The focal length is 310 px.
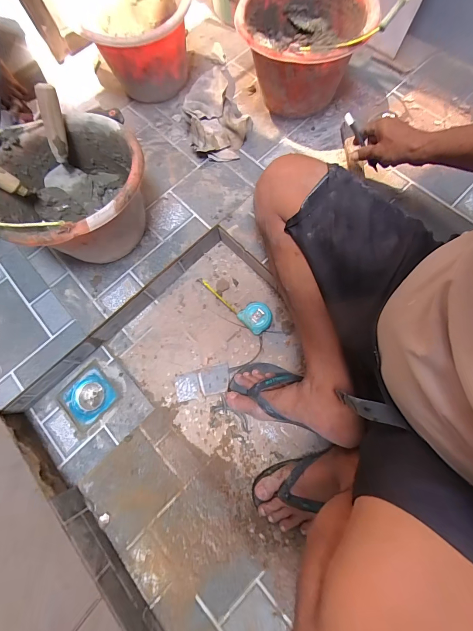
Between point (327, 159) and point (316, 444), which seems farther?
point (327, 159)

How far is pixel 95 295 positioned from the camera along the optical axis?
67.9 centimetres

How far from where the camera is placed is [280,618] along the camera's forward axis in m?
0.595

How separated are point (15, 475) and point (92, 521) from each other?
0.590 ft

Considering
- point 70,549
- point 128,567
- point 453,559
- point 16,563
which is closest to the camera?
point 453,559

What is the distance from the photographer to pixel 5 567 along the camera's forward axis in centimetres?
44.0

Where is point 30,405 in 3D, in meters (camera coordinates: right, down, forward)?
(-0.457, 0.195, 0.702)

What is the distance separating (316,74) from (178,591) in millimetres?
1066

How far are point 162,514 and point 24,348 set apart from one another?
17.24 inches

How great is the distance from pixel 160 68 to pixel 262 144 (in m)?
0.331

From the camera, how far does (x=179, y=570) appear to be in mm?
618

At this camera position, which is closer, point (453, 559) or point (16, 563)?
point (453, 559)

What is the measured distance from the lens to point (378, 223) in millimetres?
476

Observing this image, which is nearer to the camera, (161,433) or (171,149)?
(161,433)

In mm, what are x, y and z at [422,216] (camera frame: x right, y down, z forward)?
(419, -227, 675)

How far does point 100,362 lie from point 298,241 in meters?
0.525

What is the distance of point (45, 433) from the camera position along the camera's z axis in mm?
697

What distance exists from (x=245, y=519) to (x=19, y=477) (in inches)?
16.22

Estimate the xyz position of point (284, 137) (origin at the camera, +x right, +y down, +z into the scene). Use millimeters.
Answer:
(123, -460, 752)

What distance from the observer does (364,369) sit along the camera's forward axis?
0.484 metres

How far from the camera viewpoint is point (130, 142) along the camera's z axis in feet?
1.749

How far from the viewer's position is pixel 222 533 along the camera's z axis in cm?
62.7

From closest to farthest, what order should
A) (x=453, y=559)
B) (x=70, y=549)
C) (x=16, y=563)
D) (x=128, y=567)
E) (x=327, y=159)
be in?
(x=453, y=559), (x=16, y=563), (x=70, y=549), (x=128, y=567), (x=327, y=159)
